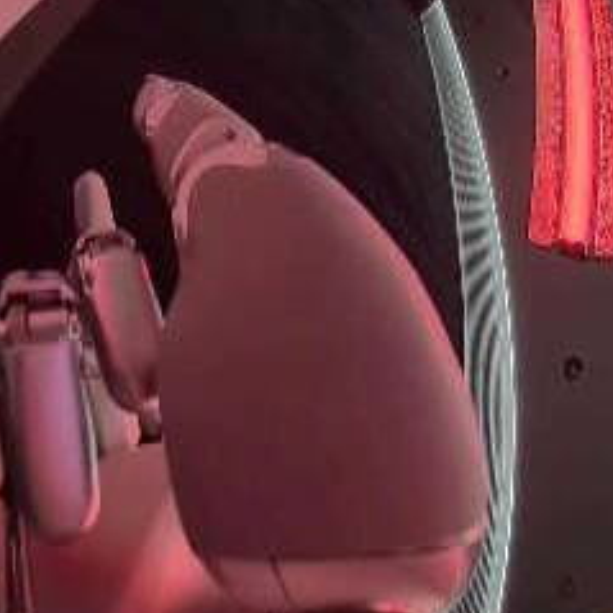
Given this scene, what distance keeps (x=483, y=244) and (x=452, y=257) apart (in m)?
0.17

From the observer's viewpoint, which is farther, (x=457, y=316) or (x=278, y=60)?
(x=457, y=316)

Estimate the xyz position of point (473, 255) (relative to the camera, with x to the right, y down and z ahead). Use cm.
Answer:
(88.4, -18.3, 176.9)

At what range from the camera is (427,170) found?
1.85 metres

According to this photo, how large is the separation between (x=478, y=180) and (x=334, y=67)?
1.02 metres

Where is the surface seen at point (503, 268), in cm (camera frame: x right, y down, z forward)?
(98.9, -11.5, 163.9)

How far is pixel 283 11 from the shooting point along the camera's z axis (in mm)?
1272

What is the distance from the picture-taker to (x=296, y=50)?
1.26 meters

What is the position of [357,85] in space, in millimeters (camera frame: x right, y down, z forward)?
(284, -814, 1534)

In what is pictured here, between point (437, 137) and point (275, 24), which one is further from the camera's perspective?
point (437, 137)

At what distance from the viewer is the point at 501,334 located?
1.54m

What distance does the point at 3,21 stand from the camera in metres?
0.16

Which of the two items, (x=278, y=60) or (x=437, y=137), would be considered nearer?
(x=278, y=60)

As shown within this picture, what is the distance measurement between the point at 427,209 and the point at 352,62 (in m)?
0.68

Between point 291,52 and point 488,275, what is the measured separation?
1.26m

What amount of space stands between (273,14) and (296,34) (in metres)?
0.12

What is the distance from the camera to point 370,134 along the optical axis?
149.6 cm

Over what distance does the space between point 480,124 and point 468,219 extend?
0.60 meters

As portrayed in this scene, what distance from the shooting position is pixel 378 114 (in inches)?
62.98

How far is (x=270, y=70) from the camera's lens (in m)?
1.12

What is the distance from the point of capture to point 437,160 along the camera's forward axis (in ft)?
6.58
